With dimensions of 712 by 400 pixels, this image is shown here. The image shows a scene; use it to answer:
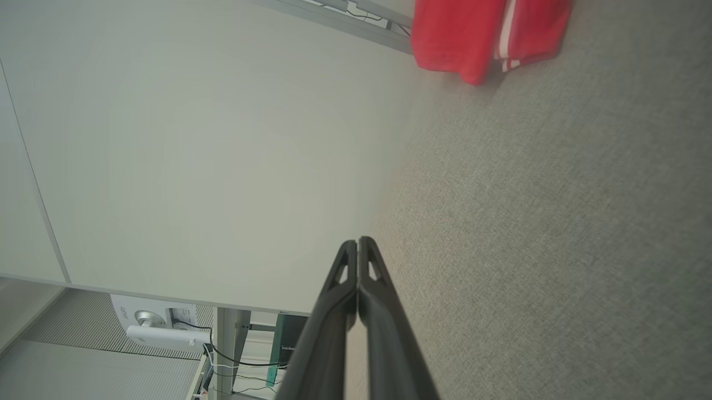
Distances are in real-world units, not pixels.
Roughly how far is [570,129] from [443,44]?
0.512ft

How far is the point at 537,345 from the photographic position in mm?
161

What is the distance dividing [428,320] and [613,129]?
0.700ft

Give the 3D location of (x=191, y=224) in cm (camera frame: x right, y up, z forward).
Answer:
(-51.7, -0.9, 85.7)

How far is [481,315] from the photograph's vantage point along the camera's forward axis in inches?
8.04

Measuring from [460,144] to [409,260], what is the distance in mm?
151

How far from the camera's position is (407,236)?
1.207ft

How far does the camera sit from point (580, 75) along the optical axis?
0.537 ft

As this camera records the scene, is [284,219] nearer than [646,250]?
No

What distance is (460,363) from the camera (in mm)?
223

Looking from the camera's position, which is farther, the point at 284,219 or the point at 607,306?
the point at 284,219

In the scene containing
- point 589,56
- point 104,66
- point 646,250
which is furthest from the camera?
point 104,66

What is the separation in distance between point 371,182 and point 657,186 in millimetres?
731

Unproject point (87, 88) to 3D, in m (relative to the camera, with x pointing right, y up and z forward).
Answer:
(-0.650, 0.323, 0.633)

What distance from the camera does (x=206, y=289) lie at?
99.0cm

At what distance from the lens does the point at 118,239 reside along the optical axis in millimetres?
848

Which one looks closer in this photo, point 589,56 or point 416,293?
point 589,56

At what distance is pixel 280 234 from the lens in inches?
36.16

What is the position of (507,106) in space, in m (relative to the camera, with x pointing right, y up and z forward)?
(0.121, 0.093, 0.218)

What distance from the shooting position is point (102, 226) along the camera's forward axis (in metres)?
0.82

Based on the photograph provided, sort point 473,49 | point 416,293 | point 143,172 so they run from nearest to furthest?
point 473,49 → point 416,293 → point 143,172

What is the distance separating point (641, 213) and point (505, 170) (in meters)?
0.09

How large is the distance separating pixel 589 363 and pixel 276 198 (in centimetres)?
81.8
